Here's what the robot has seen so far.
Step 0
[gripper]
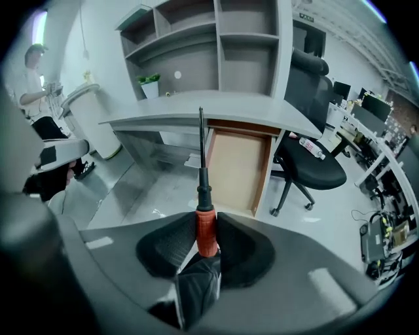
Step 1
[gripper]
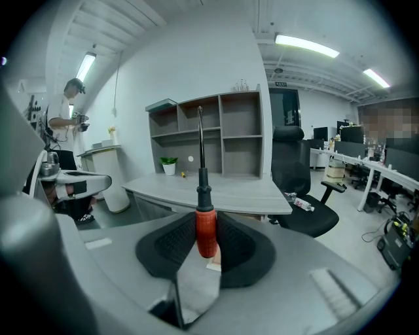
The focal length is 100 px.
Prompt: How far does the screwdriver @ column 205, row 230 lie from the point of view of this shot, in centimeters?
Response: Approximately 9.6 cm.

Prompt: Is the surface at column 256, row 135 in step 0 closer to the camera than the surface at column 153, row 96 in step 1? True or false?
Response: True.

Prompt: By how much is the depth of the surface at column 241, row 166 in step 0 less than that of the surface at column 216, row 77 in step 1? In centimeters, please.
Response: 30.2 cm.

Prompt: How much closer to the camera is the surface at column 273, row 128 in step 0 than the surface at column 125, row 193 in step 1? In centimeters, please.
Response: 77.7 cm.

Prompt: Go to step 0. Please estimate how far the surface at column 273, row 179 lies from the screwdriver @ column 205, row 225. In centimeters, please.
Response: Approximately 109.8 cm.

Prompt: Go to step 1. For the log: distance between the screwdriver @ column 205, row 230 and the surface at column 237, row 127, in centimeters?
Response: Approximately 70.7 cm.

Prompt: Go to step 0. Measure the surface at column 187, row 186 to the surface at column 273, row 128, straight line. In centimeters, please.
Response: Approximately 84.6 cm.

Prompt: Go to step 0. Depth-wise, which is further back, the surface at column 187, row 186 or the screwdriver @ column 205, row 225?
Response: The surface at column 187, row 186.

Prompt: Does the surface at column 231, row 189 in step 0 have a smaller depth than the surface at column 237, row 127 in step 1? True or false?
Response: True.

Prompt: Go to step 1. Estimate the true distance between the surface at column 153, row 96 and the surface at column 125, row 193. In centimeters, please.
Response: Approximately 117.5 cm.

